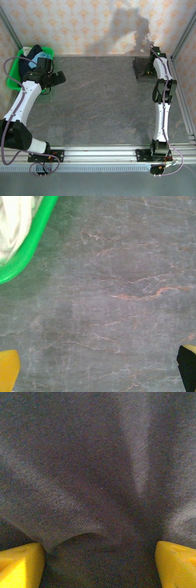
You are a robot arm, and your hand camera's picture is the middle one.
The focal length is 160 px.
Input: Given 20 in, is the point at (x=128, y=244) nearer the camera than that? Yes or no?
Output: yes
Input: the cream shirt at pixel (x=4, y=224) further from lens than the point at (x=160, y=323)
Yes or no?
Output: no
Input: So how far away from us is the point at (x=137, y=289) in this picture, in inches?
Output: 12 in
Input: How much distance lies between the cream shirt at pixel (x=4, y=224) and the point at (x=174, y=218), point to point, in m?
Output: 0.33 m
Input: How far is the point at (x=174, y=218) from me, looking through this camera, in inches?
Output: 14 in
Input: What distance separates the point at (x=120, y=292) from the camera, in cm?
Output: 31 cm
